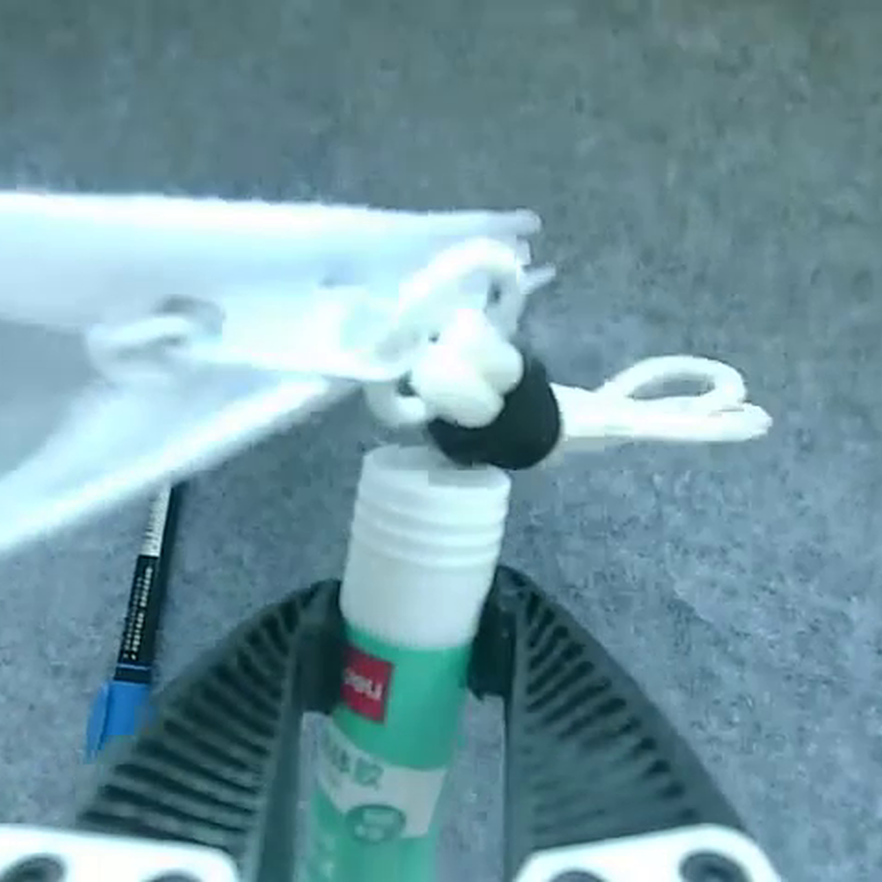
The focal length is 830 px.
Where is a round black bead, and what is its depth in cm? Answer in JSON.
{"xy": [506, 419], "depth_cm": 11.4}
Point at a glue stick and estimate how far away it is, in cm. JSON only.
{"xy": [425, 533], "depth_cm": 11.2}
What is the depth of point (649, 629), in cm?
24.9
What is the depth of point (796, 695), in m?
0.24
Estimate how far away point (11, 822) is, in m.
0.28
